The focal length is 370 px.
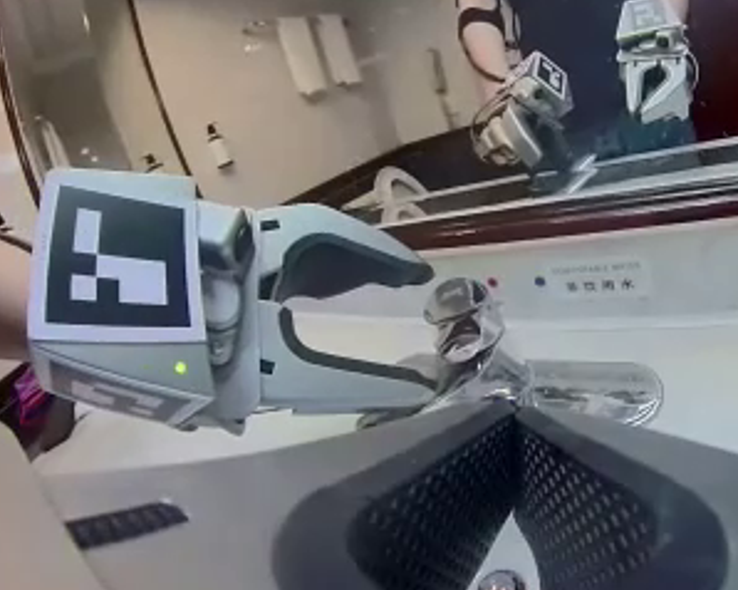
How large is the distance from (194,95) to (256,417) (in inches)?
54.63

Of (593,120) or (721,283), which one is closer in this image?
(721,283)

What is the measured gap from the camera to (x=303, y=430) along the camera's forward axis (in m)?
0.413

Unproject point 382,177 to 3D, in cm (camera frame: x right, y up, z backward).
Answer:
(4.6, 54.7, -174.9)

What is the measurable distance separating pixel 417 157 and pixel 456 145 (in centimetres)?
23.8

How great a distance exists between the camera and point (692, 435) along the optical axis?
18.3 cm

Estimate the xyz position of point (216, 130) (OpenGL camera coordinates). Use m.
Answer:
(-0.634, 0.607, -1.449)

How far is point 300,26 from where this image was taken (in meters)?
1.548

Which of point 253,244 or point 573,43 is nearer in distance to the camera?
point 253,244

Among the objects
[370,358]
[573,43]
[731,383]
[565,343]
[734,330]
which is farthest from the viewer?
[573,43]

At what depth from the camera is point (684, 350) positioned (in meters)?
0.232

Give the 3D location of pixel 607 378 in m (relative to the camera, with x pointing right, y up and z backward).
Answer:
(0.181, -0.075, -0.259)

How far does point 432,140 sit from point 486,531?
207.4 cm

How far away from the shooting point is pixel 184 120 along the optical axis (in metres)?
1.378

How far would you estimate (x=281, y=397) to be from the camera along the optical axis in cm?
18.8

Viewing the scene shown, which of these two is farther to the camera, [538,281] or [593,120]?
[593,120]

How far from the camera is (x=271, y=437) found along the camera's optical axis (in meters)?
0.426

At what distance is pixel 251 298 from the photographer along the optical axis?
7.67 inches

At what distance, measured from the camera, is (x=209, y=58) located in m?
1.390

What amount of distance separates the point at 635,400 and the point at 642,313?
0.301 feet

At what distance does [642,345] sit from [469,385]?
0.515 ft

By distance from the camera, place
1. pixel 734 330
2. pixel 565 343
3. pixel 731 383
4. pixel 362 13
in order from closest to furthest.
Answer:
1. pixel 731 383
2. pixel 734 330
3. pixel 565 343
4. pixel 362 13

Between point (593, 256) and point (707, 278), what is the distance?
100 millimetres
